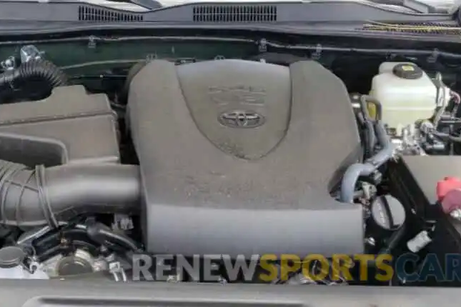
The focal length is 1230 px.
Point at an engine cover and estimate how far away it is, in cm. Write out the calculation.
Location: (245, 158)
Edge pixels: (130, 120), (360, 208)
Size in pixels = √((360 − 130)² + (208 − 120)²) = 246 px
Real size ≈ 40.0 cm
Depth = focal length × real size ÷ size in pixels = 1230 × 40.0 ÷ 246 = 200.0 cm
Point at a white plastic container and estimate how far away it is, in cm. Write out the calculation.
Location: (404, 93)
Edge pixels: (379, 69), (428, 118)
Size in pixels = √((428 − 379)² + (118 − 69)²) = 69 px
Real size ≈ 13.5 cm
Depth = focal length × real size ÷ size in pixels = 1230 × 13.5 ÷ 69 = 240.7 cm
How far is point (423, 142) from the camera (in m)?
2.446
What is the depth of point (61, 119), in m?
2.150
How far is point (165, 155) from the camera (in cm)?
199.3
